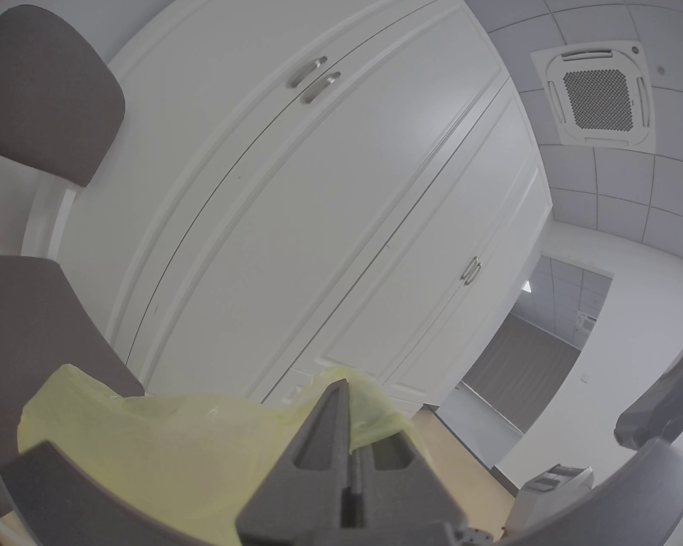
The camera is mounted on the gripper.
Input: Distance between point column 521, row 350 and point column 533, row 361 please
In m, please.
Output: 0.44 metres
Input: How much farther than point column 422, row 270 is point column 525, row 396 from the camera (m)?
Output: 3.49 metres
Input: Please verify whether the lens is less than 9 metres from point column 502, row 361.
Output: yes
Input: Check whether the distance from the camera to point column 521, row 350 exceeds 2.4 metres.
Output: yes
Input: For this image, is point column 289, row 373 less than 0.82 metres away from the camera?
Output: yes
